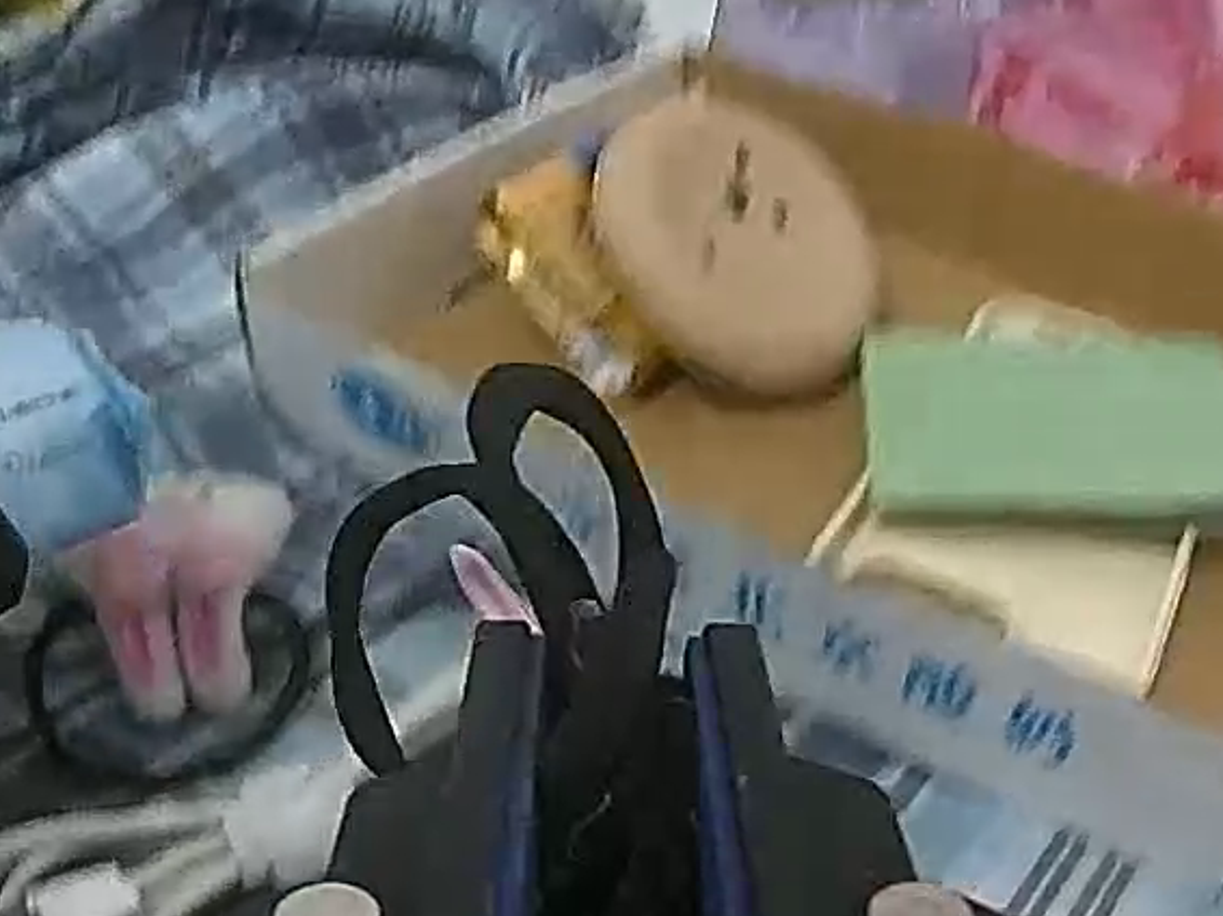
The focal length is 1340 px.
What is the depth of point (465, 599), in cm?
26.5
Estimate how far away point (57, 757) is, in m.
0.22
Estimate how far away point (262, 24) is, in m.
0.48
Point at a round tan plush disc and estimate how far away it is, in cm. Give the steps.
Location: (733, 236)
Opposite edges: (659, 108), (825, 388)
Size in the image = √((825 − 659)² + (388 − 108)²) = 326 px
Actual size ≈ 8.2 cm
Distance from the camera = focal length × actual size / size in the image = 1340 × 8.2 / 326 = 33.7 cm
